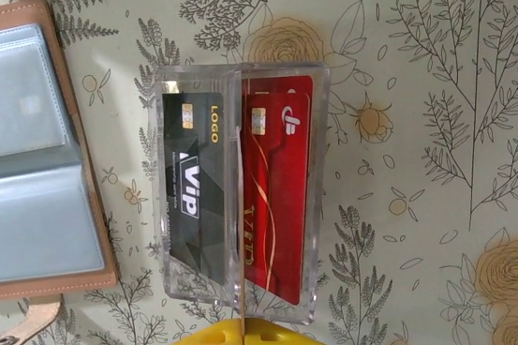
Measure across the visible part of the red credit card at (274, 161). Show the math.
Physical size ~ 8.3 cm
Endpoints: (267, 288), (278, 93)
Apparent size = sqrt((278 - 267)**2 + (288 - 93)**2) = 195 px
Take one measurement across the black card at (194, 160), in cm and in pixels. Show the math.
Physical size ~ 8.4 cm
Endpoints: (193, 92), (198, 271)
Apparent size = sqrt((198 - 193)**2 + (271 - 92)**2) = 179 px
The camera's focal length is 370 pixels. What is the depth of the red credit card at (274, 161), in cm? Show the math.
Distance from the camera = focal length * physical size / apparent size = 370 * 8.3 / 195 = 15.7 cm
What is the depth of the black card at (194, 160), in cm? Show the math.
Distance from the camera = focal length * physical size / apparent size = 370 * 8.4 / 179 = 17.4 cm
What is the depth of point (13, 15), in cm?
18.3
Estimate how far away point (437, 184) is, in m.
0.194
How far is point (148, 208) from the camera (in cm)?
20.9
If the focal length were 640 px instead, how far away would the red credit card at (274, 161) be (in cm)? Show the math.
Distance from the camera = focal length * physical size / apparent size = 640 * 8.3 / 195 = 27.2 cm
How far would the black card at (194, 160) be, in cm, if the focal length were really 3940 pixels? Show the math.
Distance from the camera = focal length * physical size / apparent size = 3940 * 8.4 / 179 = 184.9 cm
